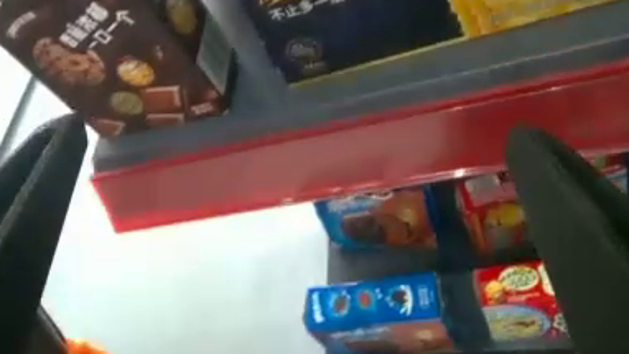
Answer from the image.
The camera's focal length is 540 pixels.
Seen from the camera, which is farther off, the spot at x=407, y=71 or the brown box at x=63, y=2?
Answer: The spot at x=407, y=71, I'd say.
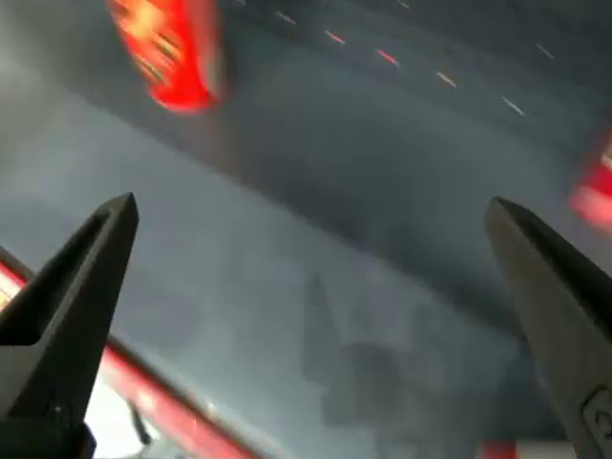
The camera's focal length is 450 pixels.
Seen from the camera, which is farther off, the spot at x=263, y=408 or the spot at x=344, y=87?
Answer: The spot at x=344, y=87, I'd say.
